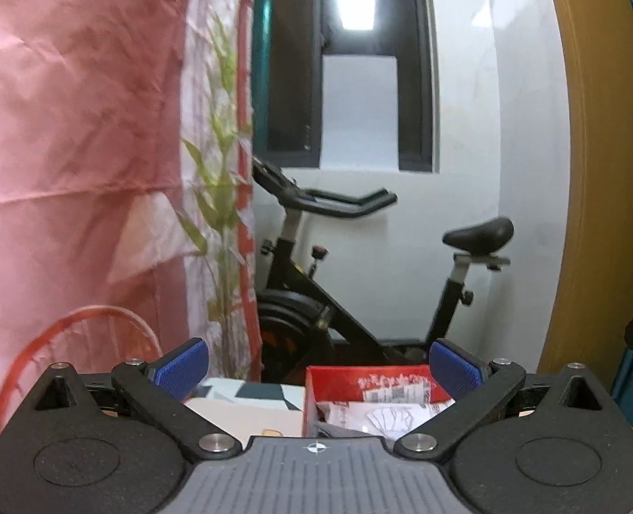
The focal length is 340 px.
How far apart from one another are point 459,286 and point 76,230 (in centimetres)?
104.4

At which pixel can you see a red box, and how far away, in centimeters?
(373,378), 58.4 centimeters

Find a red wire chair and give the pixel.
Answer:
(90, 341)

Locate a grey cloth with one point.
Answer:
(338, 432)

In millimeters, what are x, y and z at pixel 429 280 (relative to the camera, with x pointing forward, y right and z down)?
(1335, 457, 94)

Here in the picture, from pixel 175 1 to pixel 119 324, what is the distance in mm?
553

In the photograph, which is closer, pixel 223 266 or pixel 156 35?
pixel 156 35

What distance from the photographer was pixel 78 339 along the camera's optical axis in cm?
33.6

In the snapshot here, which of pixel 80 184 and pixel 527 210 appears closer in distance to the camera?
pixel 80 184

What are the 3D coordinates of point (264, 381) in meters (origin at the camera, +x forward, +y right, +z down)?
(1.170, -0.188, 0.446)

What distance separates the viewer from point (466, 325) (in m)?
1.365

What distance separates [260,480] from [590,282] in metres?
0.956

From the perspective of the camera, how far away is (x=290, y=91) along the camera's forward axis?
1420 mm

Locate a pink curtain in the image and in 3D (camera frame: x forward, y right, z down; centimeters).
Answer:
(72,171), at (31.6, -28.4, -10.0)

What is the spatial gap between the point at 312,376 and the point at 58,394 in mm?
547

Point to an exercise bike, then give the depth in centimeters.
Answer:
(332, 308), 112.9 centimeters

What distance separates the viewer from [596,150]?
604mm

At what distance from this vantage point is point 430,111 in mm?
1298

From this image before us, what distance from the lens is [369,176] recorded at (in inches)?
50.87

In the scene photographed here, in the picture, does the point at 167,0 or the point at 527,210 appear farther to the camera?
the point at 527,210

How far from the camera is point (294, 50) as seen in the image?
137.1cm

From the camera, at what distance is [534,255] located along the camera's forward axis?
925mm
